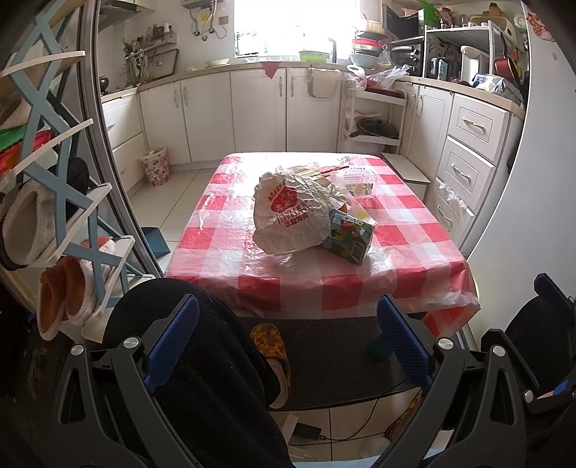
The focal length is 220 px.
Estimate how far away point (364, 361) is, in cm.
57.2
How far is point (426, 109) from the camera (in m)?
0.884
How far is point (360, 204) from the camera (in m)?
0.445
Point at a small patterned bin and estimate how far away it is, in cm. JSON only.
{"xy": [155, 166], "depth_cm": 136.3}
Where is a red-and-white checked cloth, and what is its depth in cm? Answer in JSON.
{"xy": [403, 273], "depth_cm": 29.0}
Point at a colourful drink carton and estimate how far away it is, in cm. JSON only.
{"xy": [347, 237], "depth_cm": 29.9}
